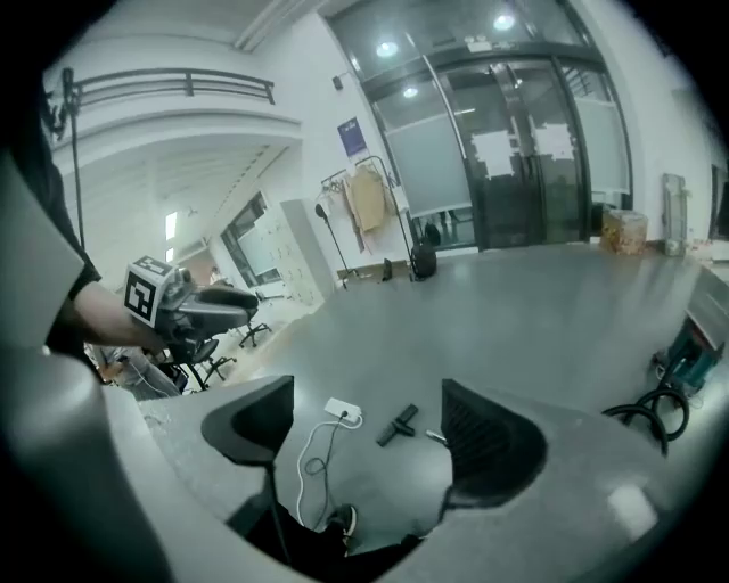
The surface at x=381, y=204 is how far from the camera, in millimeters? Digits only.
1992
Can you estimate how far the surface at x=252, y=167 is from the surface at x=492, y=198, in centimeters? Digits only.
426.6
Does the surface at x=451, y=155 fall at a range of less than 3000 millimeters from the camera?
Yes
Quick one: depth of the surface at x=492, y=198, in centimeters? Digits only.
176.8
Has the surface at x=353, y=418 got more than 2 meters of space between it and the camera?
No
